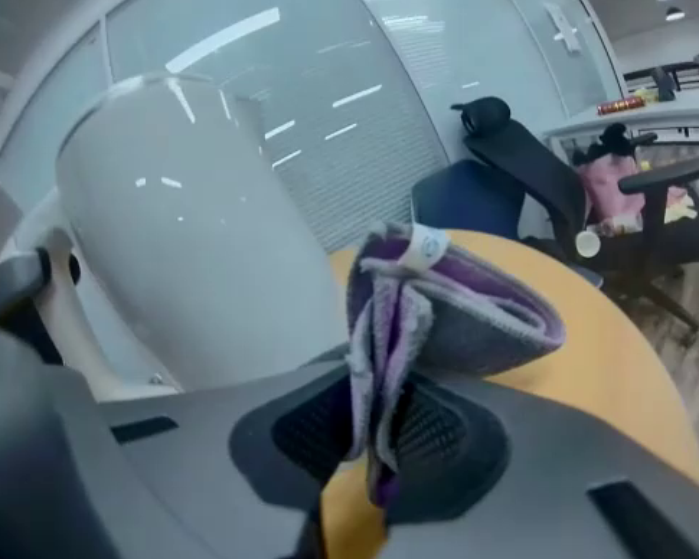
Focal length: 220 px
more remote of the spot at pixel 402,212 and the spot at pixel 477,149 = the spot at pixel 402,212
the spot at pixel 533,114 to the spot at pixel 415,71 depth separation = 4.6 inches
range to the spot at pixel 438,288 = 3.0 inches
